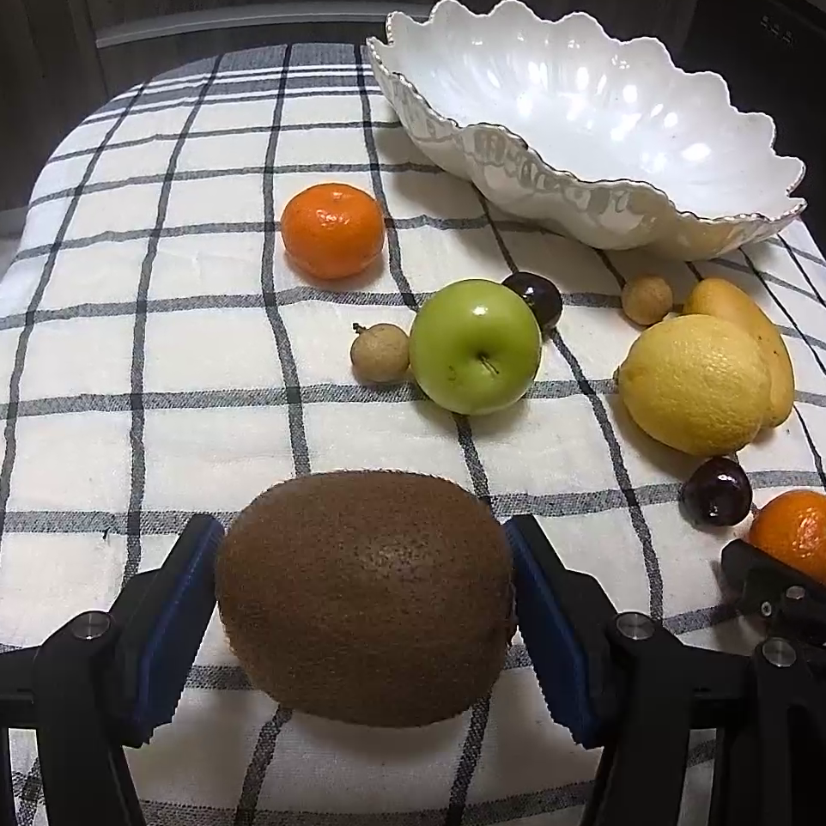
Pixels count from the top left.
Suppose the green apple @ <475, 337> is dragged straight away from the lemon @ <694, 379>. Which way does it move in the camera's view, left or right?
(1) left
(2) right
(1)
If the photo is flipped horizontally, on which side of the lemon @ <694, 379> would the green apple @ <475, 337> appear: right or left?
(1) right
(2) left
(1)
